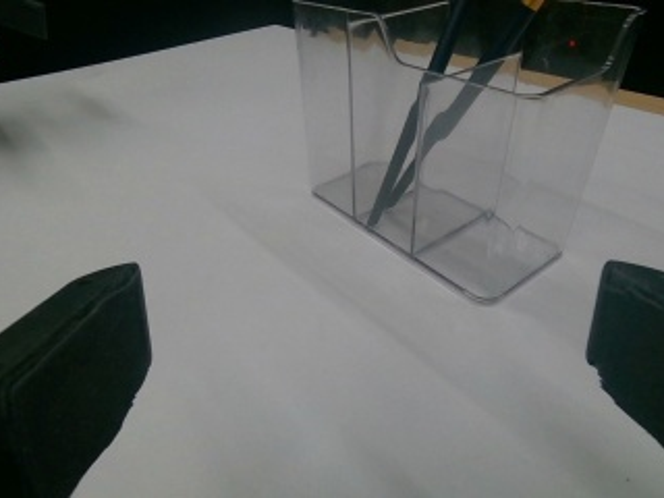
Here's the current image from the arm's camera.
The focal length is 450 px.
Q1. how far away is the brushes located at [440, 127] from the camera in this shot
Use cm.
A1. 16.2

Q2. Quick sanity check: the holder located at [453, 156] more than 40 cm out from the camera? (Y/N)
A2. N.

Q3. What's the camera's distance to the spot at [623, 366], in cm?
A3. 8.0

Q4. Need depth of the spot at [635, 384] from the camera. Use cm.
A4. 7.7

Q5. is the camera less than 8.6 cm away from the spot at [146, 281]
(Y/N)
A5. N.

